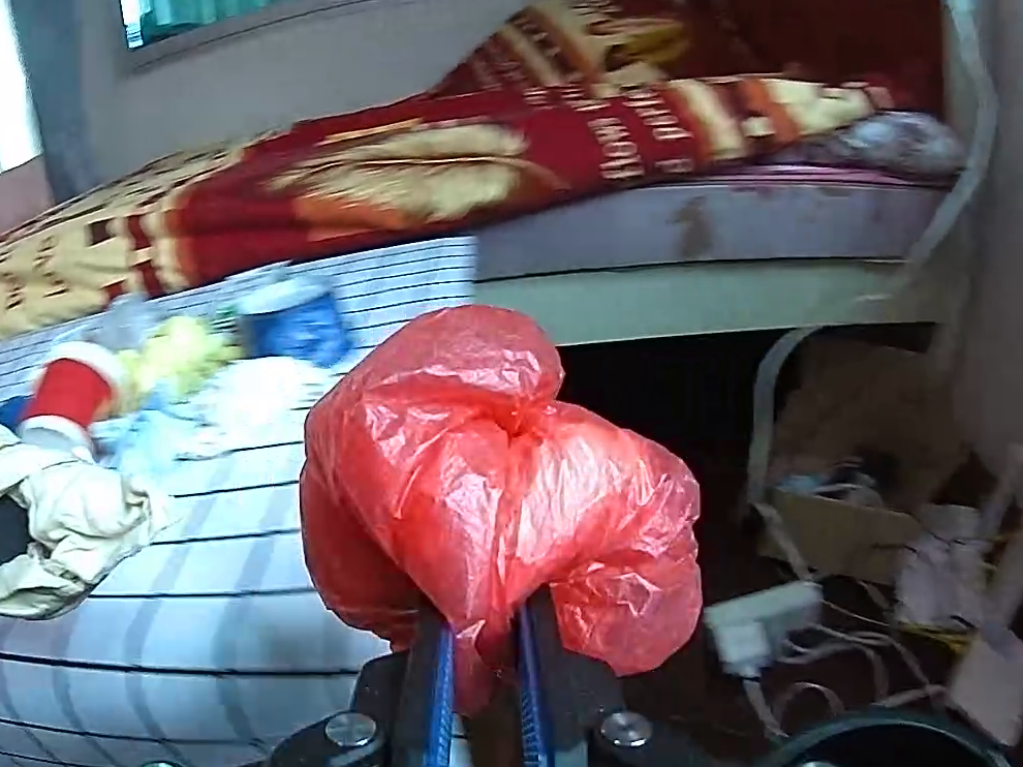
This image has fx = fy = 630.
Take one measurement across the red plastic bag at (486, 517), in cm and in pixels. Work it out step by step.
True size ~ 8.5 cm
Opposite edges: (342, 380), (648, 671)
Size in the image = sqrt((648 - 342)**2 + (671 - 380)**2) = 422 px
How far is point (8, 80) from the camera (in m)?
1.98
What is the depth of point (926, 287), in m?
0.73
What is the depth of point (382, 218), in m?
0.66
